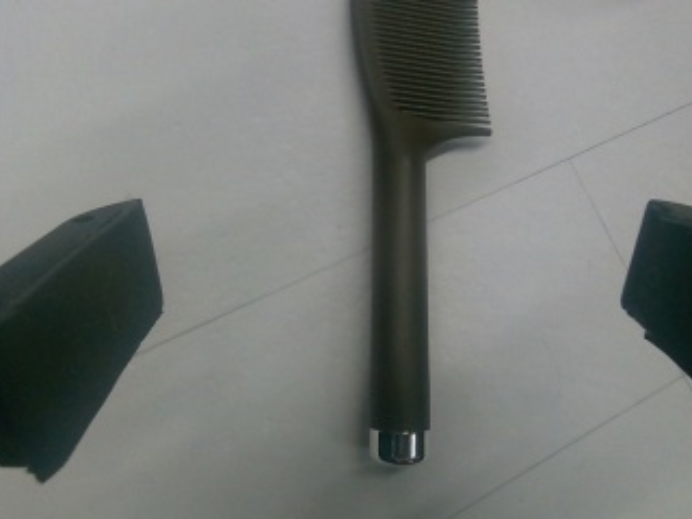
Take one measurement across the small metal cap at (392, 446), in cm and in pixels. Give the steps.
Physical size: about 1.7 cm
Edges: (370, 446), (424, 448)
Size in pixels = sqrt((424 - 370)^2 + (448 - 446)^2) = 54 px
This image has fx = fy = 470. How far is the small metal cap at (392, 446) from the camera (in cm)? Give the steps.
Distance from the camera = focal length * physical size / size in pixels = 470 * 1.7 / 54 = 14.8 cm
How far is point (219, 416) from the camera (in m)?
0.153
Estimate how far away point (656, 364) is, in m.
0.174
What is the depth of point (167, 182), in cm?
16.3
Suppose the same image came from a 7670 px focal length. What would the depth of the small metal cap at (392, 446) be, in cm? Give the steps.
Distance from the camera = focal length * physical size / size in pixels = 7670 * 1.7 / 54 = 241.5 cm
